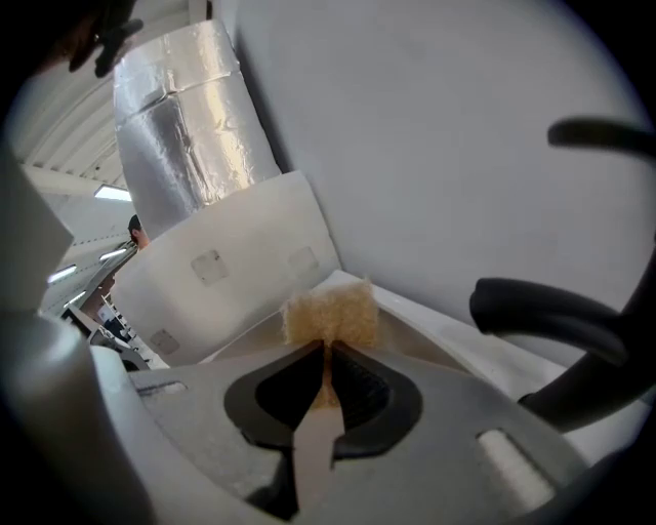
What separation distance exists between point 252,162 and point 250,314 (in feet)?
1.14

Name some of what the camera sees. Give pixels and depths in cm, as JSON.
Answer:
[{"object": "tan sponge", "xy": [330, 313], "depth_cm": 11.2}]

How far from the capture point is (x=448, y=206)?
130mm

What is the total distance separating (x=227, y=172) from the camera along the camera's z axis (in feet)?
0.95

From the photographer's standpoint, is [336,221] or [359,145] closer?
[359,145]

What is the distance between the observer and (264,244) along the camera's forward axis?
295 mm

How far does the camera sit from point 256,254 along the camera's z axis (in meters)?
0.29

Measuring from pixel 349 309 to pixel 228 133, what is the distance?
0.44m

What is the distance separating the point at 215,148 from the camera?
10.20 inches

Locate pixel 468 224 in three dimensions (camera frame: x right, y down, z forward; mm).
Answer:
(137, -37, 120)

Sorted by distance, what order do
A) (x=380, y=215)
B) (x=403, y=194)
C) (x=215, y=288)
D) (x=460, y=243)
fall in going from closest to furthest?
(x=460, y=243) < (x=403, y=194) < (x=380, y=215) < (x=215, y=288)

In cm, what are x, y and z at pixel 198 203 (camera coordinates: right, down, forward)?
(-29.4, -13.0, 27.5)

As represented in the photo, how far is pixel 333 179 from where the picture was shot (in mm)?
259

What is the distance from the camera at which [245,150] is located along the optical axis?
0.29 m

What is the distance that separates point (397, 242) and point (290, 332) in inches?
7.25

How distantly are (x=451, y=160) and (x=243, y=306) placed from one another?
39.6 cm

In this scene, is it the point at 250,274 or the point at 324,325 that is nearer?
the point at 324,325

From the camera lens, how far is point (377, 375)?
0.06m
